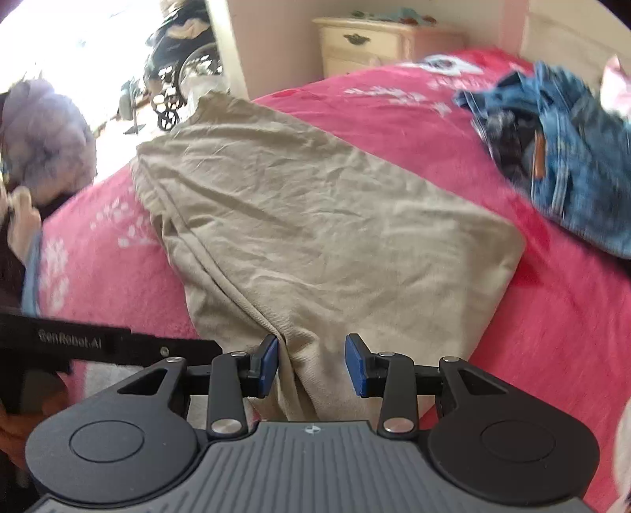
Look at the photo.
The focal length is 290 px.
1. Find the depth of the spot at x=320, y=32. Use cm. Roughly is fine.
100 centimetres
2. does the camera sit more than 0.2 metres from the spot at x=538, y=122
yes
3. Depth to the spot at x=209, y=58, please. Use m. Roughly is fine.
1.24 metres
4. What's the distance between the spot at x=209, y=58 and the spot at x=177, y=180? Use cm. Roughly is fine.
150 centimetres
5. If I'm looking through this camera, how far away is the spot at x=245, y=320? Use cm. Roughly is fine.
19 centimetres
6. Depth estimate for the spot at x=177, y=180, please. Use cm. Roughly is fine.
28 centimetres
